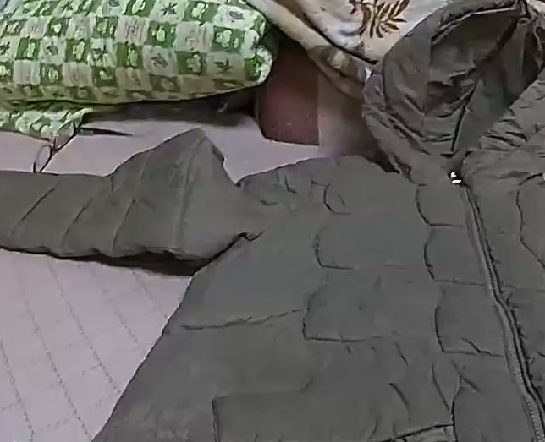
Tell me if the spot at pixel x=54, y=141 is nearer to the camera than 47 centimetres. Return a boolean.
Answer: False
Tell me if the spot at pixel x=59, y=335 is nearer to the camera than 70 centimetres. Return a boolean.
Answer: True
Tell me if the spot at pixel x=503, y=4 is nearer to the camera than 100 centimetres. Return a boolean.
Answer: True
